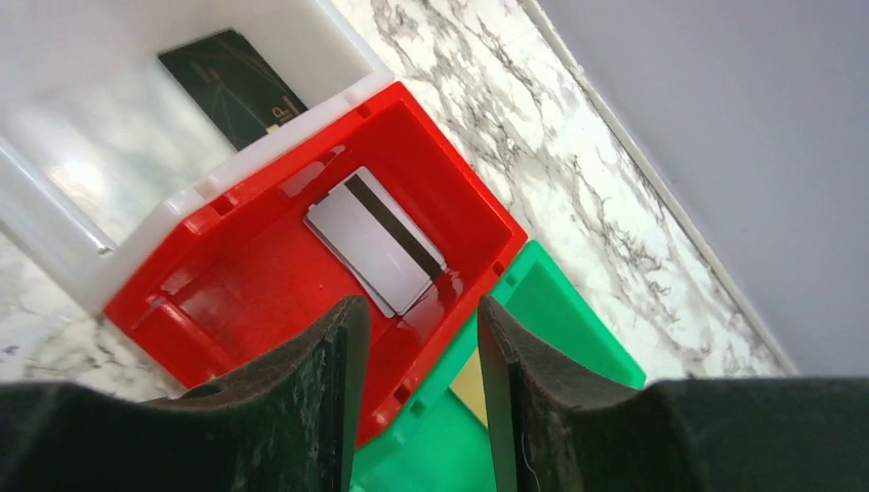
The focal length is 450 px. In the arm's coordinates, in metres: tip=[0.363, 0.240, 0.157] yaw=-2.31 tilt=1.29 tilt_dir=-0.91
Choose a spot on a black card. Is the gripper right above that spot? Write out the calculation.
Black card: pixel (218, 67)
Where the gripper would land: (312, 356)
Gap right in the picture: about -0.079 m
Gap up in the picture: about 0.169 m
Picture right, in the arm's axes = (cos(yaw), sin(yaw)) = (cos(-2.31), sin(-2.31)) = (-0.674, -0.739)
Picture up, in the arm's axes = (-sin(yaw), cos(yaw)) = (0.739, -0.674)
Move = gap right * picture right + gap up * picture up = -0.079 * (-0.674, -0.739) + 0.169 * (0.739, -0.674) = (0.178, -0.056) m
Goal = tip + move = (0.363, 0.240) + (0.178, -0.056) = (0.541, 0.184) m
Length of the move = sqrt(0.178^2 + (-0.056)^2) = 0.187 m
Lined up (within 0.02 m)? 0.187 >= 0.02, so no
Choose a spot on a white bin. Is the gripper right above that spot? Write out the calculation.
White bin: pixel (119, 158)
Where the gripper would land: (312, 356)
Gap right in the picture: about -0.115 m
Gap up in the picture: about 0.097 m
Picture right, in the arm's axes = (cos(yaw), sin(yaw)) = (cos(-2.31), sin(-2.31)) = (-0.674, -0.739)
Picture up, in the arm's axes = (-sin(yaw), cos(yaw)) = (0.739, -0.674)
Move = gap right * picture right + gap up * picture up = -0.115 * (-0.674, -0.739) + 0.097 * (0.739, -0.674) = (0.149, 0.020) m
Goal = tip + move = (0.363, 0.240) + (0.149, 0.020) = (0.512, 0.260) m
Length of the move = sqrt(0.149^2 + 0.020^2) = 0.150 m
Lined up (within 0.02 m)? 0.150 >= 0.02, so no
